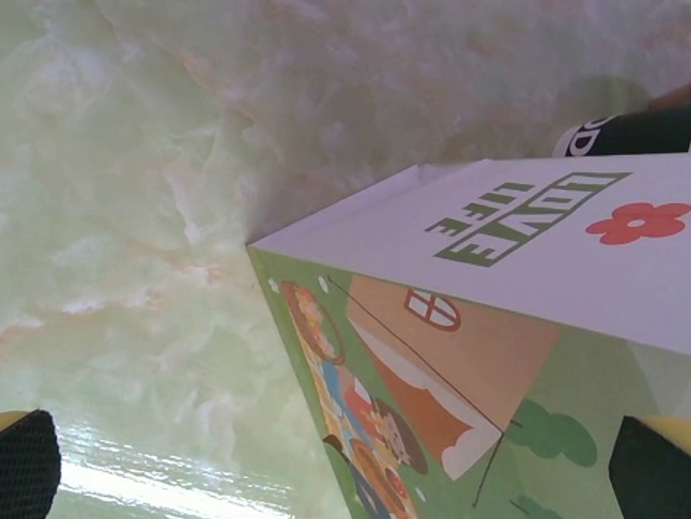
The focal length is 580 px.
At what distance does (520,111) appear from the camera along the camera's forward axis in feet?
1.162

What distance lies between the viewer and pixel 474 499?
0.188 metres

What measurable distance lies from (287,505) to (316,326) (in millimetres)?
118

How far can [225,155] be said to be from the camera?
0.261 metres

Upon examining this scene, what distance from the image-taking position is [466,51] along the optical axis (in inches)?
12.87

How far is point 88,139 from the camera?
0.756ft

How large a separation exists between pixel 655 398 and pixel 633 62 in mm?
367

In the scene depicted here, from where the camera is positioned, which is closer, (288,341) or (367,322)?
(367,322)

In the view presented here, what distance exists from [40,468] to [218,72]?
0.203 metres

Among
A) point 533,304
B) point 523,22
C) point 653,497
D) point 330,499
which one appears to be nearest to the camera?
point 653,497

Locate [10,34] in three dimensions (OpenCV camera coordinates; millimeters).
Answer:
(-129, -87, 211)

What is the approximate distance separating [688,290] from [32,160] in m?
0.224

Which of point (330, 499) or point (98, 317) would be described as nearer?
point (98, 317)

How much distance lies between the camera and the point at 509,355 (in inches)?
5.60

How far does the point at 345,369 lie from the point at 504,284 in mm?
102

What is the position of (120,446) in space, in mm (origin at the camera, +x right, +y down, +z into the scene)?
(-99, 82, 254)

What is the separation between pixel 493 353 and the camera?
0.147 m

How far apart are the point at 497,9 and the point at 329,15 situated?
11.6cm

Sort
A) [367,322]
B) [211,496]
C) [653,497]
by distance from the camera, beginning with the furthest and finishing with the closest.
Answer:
1. [211,496]
2. [367,322]
3. [653,497]

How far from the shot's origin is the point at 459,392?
16.8cm

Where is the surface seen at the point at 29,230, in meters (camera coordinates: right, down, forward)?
(-0.126, -0.012, 0.224)

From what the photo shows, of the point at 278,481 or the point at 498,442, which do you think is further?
the point at 278,481

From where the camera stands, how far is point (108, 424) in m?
0.250
